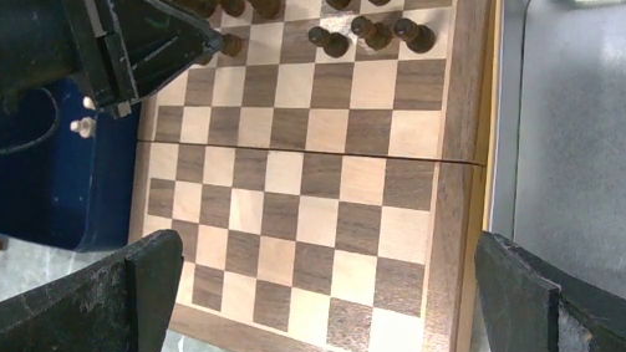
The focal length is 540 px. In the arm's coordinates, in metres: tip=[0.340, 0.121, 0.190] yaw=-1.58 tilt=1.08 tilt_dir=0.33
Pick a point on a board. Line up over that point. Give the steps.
Board: at (310, 154)
Going straight down, the gripper lands at: (512, 240)
Offset right in the picture ≈ -0.122 m
Offset up in the picture ≈ 0.056 m
Picture right, in the arm's axes = (cos(yaw), sin(yaw)) = (cos(-1.58), sin(-1.58)) = (-0.009, -1.000)
Picture up, in the arm's axes = (-sin(yaw), cos(yaw)) = (1.000, -0.009)
Move = offset right · picture right + offset up · picture up = -0.122 · (-0.009, -1.000) + 0.056 · (1.000, -0.009) = (0.057, 0.121) m
Goal = tip + move = (0.340, 0.121) + (0.057, 0.121) = (0.397, 0.242) m
Length of the move = √(0.057² + 0.121²) = 0.134 m
Lined up already (within 0.02 m)? 0.134 ≥ 0.02, so no
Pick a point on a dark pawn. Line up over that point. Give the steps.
Dark pawn: at (417, 35)
Going straight down, the gripper lands at: (512, 240)
Offset right in the picture ≈ -0.036 m
Offset up in the picture ≈ 0.113 m
Picture right, in the arm's axes = (cos(yaw), sin(yaw)) = (cos(-1.58), sin(-1.58)) = (-0.009, -1.000)
Picture up, in the arm's axes = (-sin(yaw), cos(yaw)) = (1.000, -0.009)
Move = offset right · picture right + offset up · picture up = -0.036 · (-0.009, -1.000) + 0.113 · (1.000, -0.009) = (0.113, 0.035) m
Goal = tip + move = (0.340, 0.121) + (0.113, 0.035) = (0.453, 0.156) m
Length of the move = √(0.113² + 0.035²) = 0.118 m
Lined up already (within 0.02 m)? 0.118 ≥ 0.02, so no
